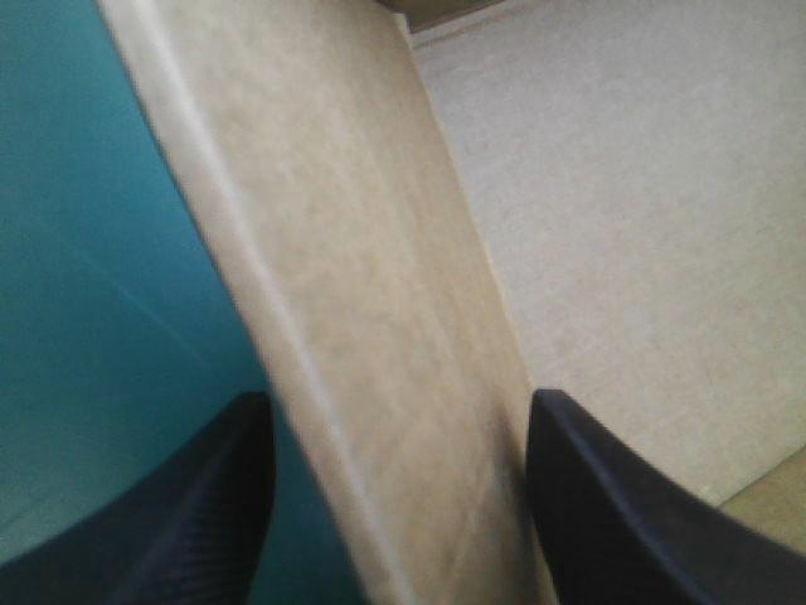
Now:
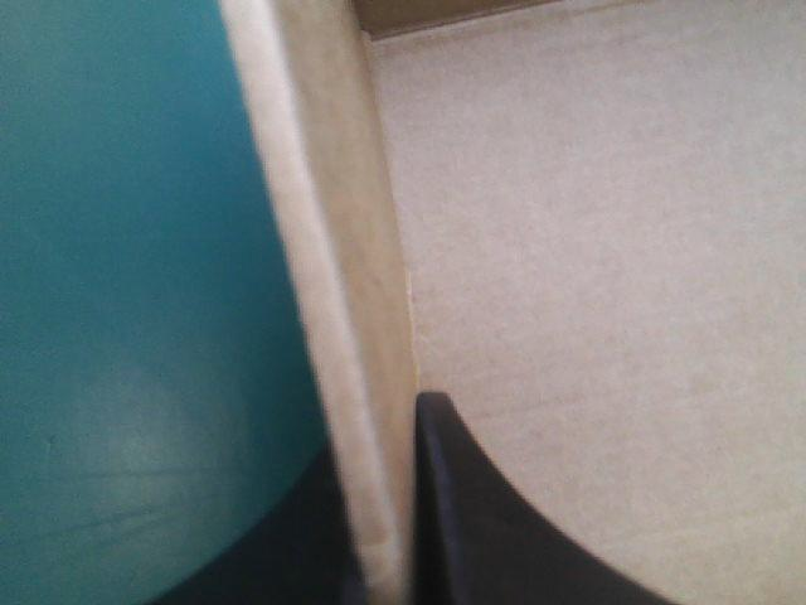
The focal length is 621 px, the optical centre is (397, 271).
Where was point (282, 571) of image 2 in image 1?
on the gripper
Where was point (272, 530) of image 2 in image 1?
on the gripper
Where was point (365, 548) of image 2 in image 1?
on the gripper
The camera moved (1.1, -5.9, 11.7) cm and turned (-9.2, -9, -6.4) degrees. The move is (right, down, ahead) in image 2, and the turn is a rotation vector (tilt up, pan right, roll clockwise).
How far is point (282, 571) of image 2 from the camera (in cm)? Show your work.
In image 1: it moves with the camera, so can't triangulate
Depth ~ 6.4 cm
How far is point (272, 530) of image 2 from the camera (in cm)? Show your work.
In image 1: it moves with the camera, so can't triangulate
Depth ~ 7.3 cm
